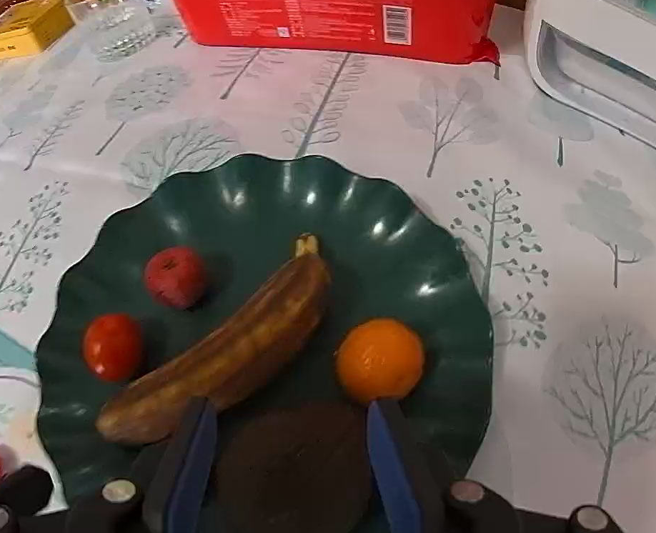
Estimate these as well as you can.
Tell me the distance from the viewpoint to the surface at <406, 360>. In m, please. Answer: The camera is separated from the surface at <406, 360> by 0.184 metres.
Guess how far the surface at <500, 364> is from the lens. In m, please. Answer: The camera sees the surface at <500, 364> at a depth of 0.215 metres.
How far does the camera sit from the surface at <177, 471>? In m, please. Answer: Measured from the camera, the surface at <177, 471> is 0.079 metres away.
